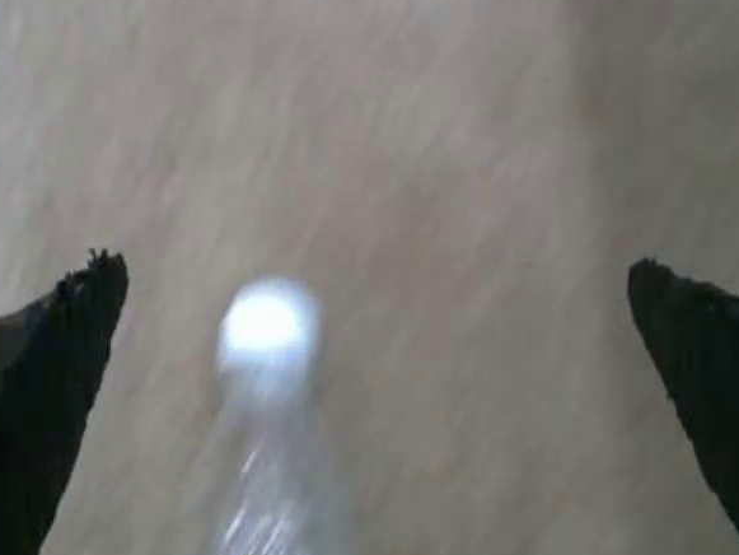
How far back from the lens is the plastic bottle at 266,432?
0.236 meters

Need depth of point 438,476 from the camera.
0.241 meters

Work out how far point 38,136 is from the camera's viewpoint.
0.262 meters

